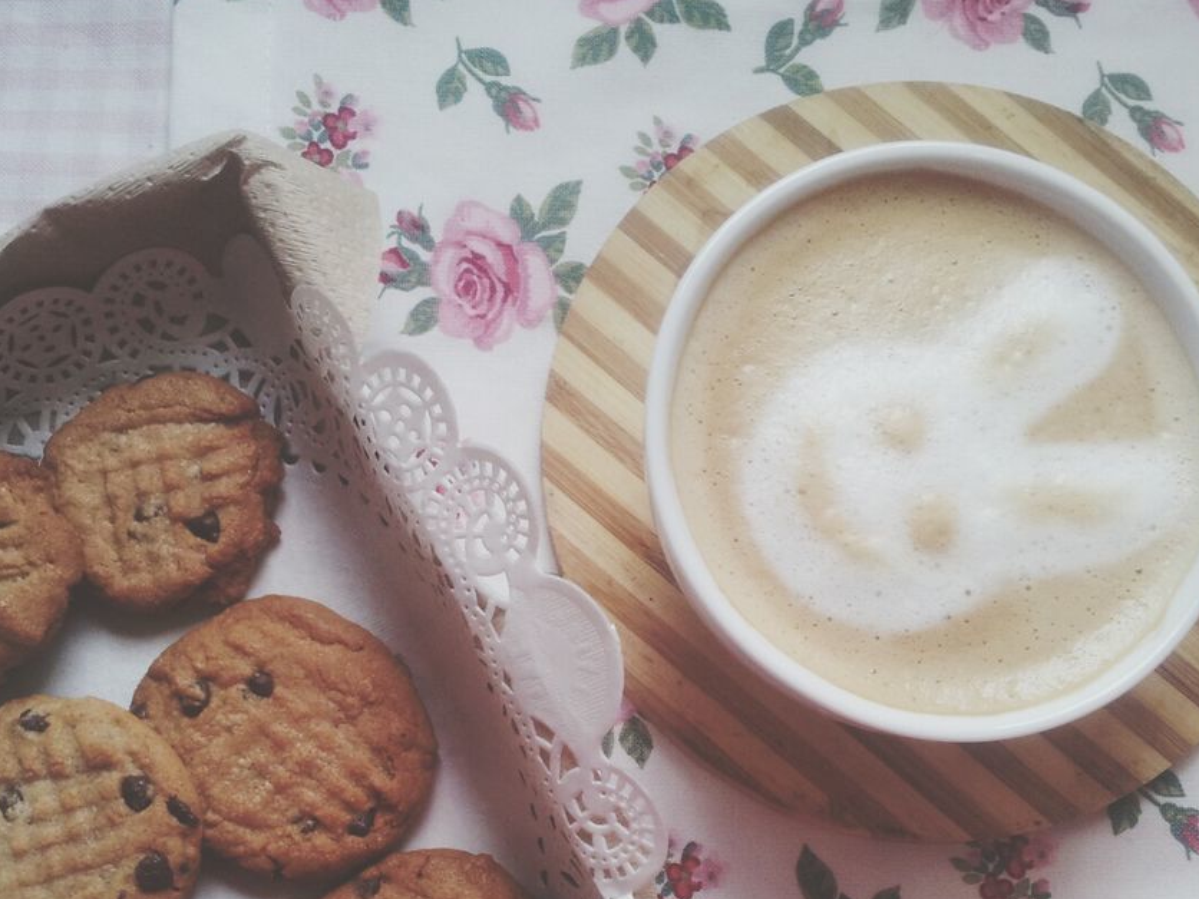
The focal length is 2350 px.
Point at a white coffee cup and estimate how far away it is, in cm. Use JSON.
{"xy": [1185, 319], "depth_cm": 39.9}
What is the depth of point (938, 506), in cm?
39.5
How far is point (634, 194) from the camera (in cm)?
44.4
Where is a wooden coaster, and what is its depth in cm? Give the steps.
Position in the image: (719, 677)
Edge pixels: (641, 197), (1138, 780)
Apparent size = √((1138 - 641)² + (780 - 197)²) = 766 px
Actual size ≈ 14.0 cm
Depth = focal length · actual size / apparent size = 2350 · 14.0 / 766 = 43.0 cm
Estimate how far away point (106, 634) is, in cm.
43.9
